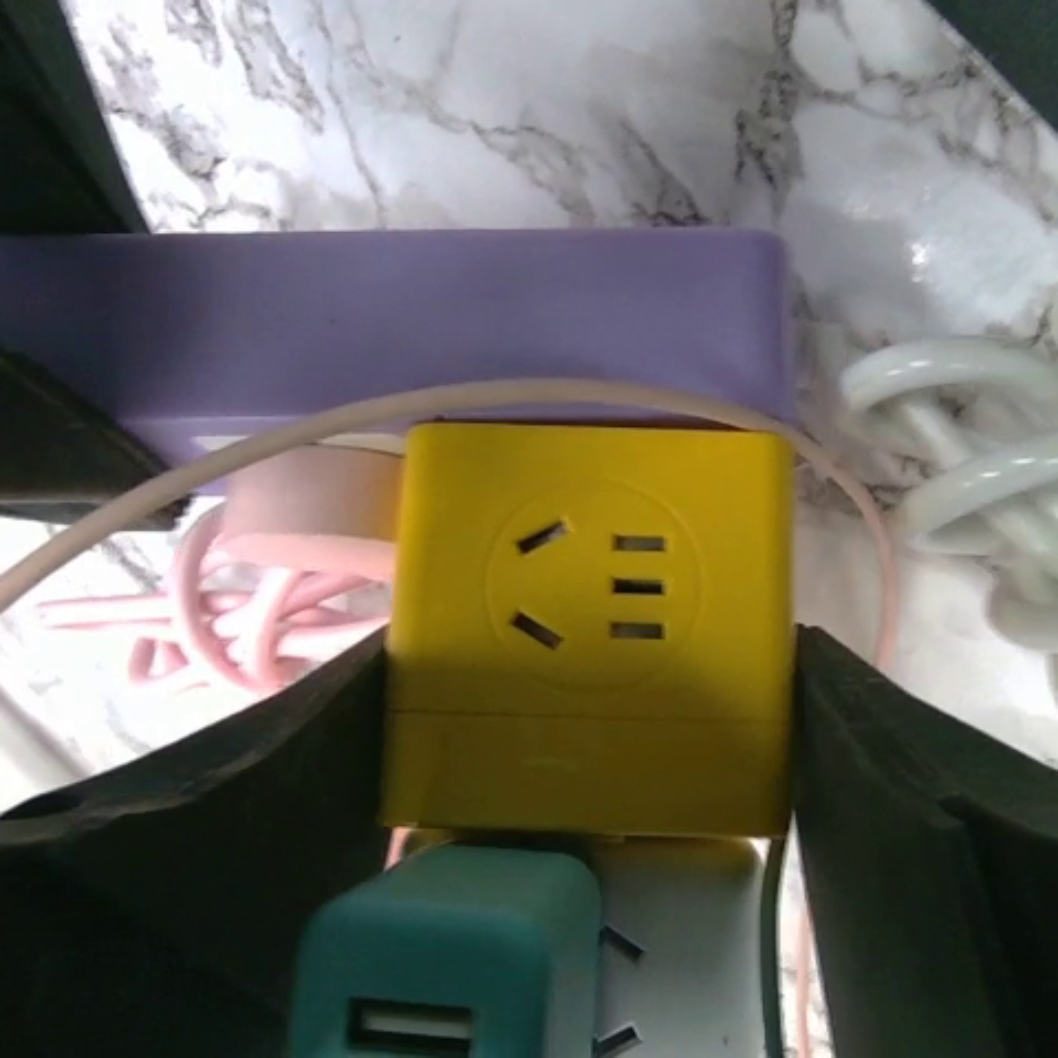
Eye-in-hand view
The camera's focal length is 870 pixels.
* **the yellow cube socket grasp width:** 5.6 cm
* **viewer distance to the teal USB block:** 7.9 cm
